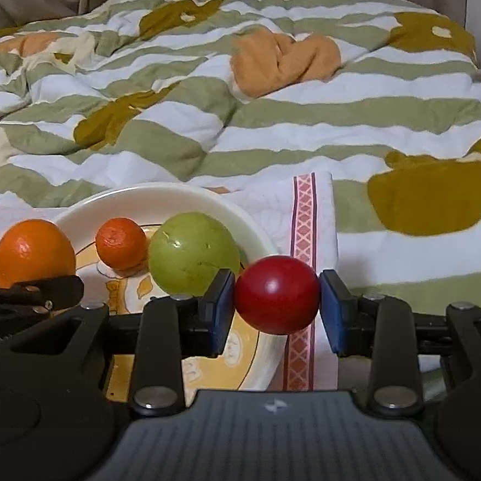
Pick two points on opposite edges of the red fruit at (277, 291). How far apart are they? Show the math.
Physical span ~ 2.7 cm
Edge pixels: (277, 255), (277, 334)
Apparent span = 334 - 255 = 79 px
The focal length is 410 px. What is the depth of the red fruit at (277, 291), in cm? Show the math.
Distance from the camera = focal length * physical span / apparent span = 410 * 2.7 / 79 = 14.0 cm
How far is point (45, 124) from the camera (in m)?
0.735
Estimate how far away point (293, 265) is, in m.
0.136
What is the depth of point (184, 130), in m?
0.648
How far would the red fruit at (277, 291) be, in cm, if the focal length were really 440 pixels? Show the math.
Distance from the camera = focal length * physical span / apparent span = 440 * 2.7 / 79 = 15.0 cm
